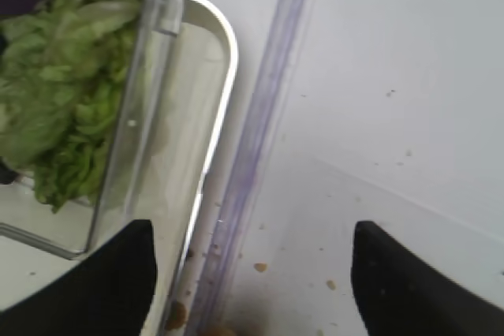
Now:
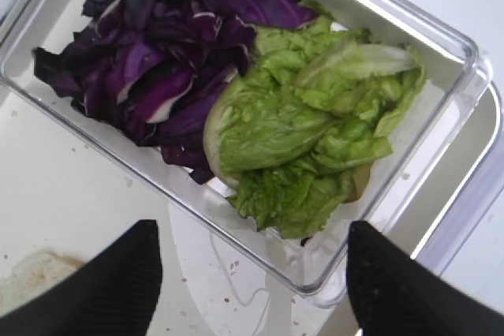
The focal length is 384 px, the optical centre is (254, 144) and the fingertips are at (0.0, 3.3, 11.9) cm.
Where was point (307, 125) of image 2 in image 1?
[68, 100]
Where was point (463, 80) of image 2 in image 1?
[144, 14]
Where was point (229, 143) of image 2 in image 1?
[0, 140]
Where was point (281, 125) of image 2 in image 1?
[45, 107]
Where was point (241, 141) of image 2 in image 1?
[13, 134]
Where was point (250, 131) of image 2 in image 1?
[21, 121]
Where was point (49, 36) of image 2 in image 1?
out of view
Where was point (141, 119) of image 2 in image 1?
out of view
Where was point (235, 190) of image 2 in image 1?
[34, 180]
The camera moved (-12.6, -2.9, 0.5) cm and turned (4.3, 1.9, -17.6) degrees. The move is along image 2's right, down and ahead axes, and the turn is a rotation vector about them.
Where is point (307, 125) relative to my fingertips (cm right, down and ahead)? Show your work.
Same point in image 1: (68, 100)
Lens distortion: small
Corrected for the turn = (68, 100) rotated by (-4.3, -1.9, 17.6) degrees = (72, 72)
Disparity in x = 72 − 307 = -235 px
Pixels from centre = 72 − 254 = -182 px
Depth = (focal length × move right − pixels from centre × move ahead) ÷ disparity = (384 × (-12.6) − (-182) × 0.5) ÷ (-235) = (-4838.4 − (-91)) ÷ (-235) = -4747.4 ÷ (-235) = 20.2 cm
Right of the camera = (x − centre x) × depth ÷ focal length = (307 − 254) × 20.2 ÷ 384 = 2.8 cm
Down from the camera = (y − centre y) × depth ÷ focal length = (125 − 144) × 20.2 ÷ 384 = -1.0 cm
From the fingertips = (right, down, depth) − fingertips = (2.8, -1.0, 20.2) − (0.0, 3.3, 11.9) = (2.8, -4.3, 8.3) cm
Between the fingers? no
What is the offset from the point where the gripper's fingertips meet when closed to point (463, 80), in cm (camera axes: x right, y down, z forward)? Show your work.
Same point in image 1: (144, 14)
Lens distortion: small
Corrected for the turn = (144, 14) rotated by (-4.3, -1.9, 17.6) degrees = (173, 16)
Disparity in x = 173 − 463 = -290 px
Pixels from centre = 173 − 254 = -81 px
Depth = (focal length × move right − pixels from centre × move ahead) ÷ disparity = (384 × (-12.6) − (-81) × 0.5) ÷ (-290) = (-4838.4 − (-40.5)) ÷ (-290) = -4797.9 ÷ (-290) = 16.5 cm
Right of the camera = (x − centre x) × depth ÷ focal length = (463 − 254) × 16.5 ÷ 384 = 9.0 cm
Down from the camera = (y − centre y) × depth ÷ focal length = (80 − 144) × 16.5 ÷ 384 = -2.8 cm
From the fingertips = (right, down, depth) − fingertips = (9.0, -2.8, 16.5) − (0.0, 3.3, 11.9) = (9.0, -6.1, 4.6) cm
Between the fingers? no
